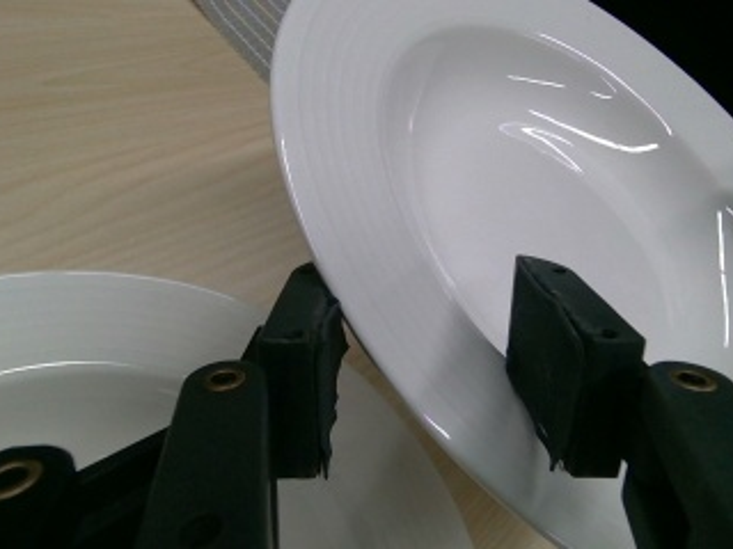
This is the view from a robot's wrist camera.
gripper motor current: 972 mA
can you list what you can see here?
two white plates, a black two-fingered gripper, a light wood-look surface and a bit of something grey and striped.
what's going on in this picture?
a black gripper is at the edge of a tilted white plate, with another white plate below it on a light wood-look surface.
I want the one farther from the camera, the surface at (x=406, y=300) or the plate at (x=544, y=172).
plate at (x=544, y=172)
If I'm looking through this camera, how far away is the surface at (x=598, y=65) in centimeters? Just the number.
19.5
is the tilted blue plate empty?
the tilted plate is empty, but it's white, not blue.
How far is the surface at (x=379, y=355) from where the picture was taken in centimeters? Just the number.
8.8
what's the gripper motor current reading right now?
the gripper motor current is 972 mA.
